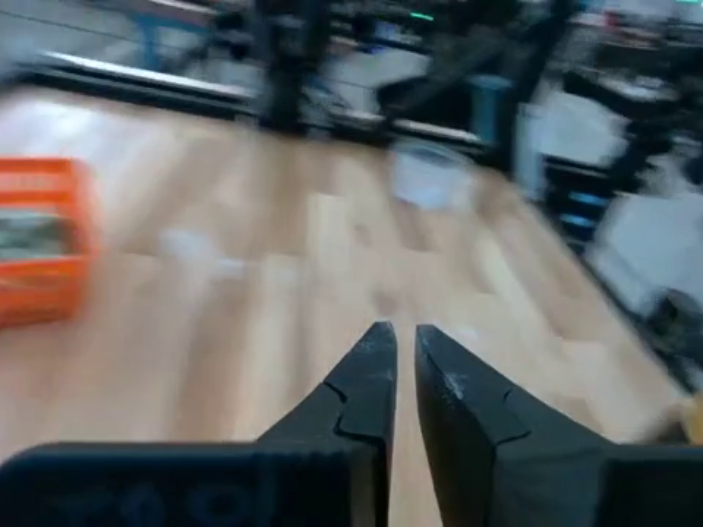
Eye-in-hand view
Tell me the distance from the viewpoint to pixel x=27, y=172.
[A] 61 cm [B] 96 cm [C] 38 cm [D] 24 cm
[C] 38 cm
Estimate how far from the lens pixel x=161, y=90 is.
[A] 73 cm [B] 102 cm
[A] 73 cm
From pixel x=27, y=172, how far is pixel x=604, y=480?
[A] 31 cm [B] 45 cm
[B] 45 cm
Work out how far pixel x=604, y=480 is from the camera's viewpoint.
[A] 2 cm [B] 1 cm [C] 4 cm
[C] 4 cm
